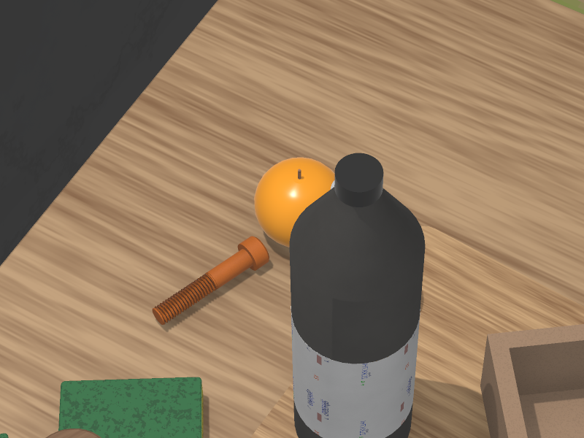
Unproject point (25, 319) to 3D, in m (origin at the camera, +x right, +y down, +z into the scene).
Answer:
(-0.208, 0.078, 1.458)

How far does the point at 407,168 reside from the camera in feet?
5.038

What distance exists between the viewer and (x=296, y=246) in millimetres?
1202

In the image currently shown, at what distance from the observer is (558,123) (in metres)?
1.561

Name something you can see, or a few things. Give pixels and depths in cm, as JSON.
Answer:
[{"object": "bottle", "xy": [355, 308], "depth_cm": 119.2}]

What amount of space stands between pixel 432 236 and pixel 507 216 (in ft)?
0.213

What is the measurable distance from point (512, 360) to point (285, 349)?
0.600 ft

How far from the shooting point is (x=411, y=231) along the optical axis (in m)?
1.194

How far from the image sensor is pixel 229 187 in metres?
1.528

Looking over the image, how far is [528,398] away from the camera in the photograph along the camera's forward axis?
140.5 centimetres

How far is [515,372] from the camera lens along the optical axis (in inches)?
54.24

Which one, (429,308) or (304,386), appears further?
(429,308)

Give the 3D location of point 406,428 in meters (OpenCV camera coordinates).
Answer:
(0.084, 0.154, 1.371)

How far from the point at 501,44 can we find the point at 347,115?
15.5 cm

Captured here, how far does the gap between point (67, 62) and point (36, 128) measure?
5.9 cm

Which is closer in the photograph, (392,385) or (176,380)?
(392,385)

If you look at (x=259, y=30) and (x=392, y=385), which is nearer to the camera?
(x=392, y=385)

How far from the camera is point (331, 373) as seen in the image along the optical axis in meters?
1.266
